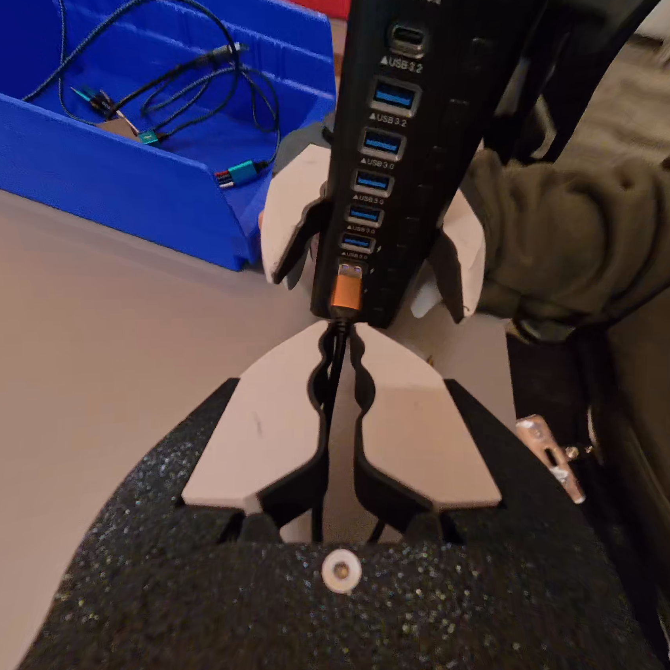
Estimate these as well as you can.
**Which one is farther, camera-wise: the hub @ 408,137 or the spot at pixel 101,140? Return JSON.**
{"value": "spot at pixel 101,140"}

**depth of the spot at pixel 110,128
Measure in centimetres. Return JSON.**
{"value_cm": 30.5}

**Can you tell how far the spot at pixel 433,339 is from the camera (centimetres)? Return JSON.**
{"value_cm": 26.7}

